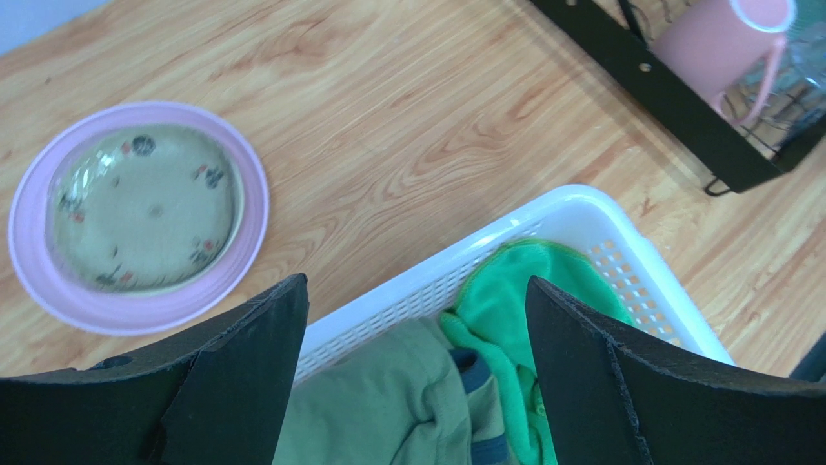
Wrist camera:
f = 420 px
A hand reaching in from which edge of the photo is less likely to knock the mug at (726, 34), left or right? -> left
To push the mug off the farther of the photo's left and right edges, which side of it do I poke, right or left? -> right
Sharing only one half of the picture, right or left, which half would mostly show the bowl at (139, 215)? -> left
